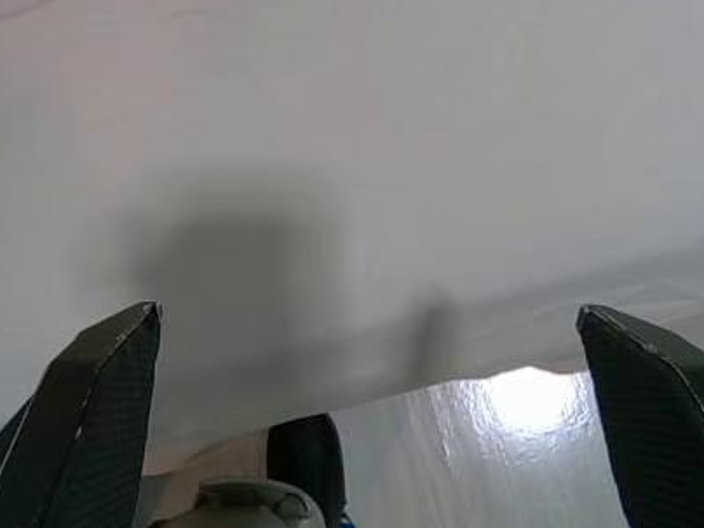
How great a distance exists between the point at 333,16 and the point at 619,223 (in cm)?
12.2

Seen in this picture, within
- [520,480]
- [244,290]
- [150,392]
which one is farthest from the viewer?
[520,480]

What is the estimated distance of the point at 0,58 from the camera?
253 millimetres

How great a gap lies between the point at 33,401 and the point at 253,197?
0.528 feet

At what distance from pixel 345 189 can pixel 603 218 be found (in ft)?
0.28

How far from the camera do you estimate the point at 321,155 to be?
0.24 metres

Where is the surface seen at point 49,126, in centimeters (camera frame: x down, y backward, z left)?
(-5.0, -24.6, 10.9)

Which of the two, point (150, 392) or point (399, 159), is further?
point (399, 159)

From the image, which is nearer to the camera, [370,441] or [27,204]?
[27,204]

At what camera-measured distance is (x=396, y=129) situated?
24.0 cm

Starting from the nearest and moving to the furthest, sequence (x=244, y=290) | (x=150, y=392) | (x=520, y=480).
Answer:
(x=150, y=392)
(x=244, y=290)
(x=520, y=480)

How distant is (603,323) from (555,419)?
1.933ft

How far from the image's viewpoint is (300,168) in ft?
0.78

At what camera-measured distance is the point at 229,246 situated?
0.767 ft

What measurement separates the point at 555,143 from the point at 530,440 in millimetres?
477

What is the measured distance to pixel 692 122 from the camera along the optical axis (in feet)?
0.78

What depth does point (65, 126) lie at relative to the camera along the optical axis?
9.66 inches

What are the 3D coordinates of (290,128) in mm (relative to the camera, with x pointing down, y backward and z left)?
(-47, -241, 21)

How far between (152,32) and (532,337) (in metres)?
0.17

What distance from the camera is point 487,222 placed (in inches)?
9.29

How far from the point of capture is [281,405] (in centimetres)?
24.5

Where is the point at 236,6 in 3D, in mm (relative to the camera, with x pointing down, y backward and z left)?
(-95, -253, 42)
